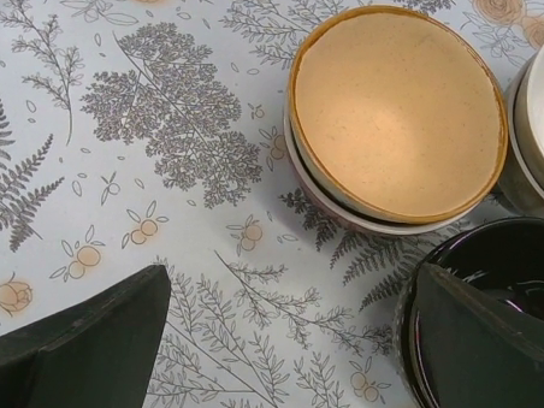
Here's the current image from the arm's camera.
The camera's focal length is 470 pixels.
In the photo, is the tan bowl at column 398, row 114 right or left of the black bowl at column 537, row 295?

left

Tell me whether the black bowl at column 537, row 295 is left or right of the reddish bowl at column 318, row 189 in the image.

right

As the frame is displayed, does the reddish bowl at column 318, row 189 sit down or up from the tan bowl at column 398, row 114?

down

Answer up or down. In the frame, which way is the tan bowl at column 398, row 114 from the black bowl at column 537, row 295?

up

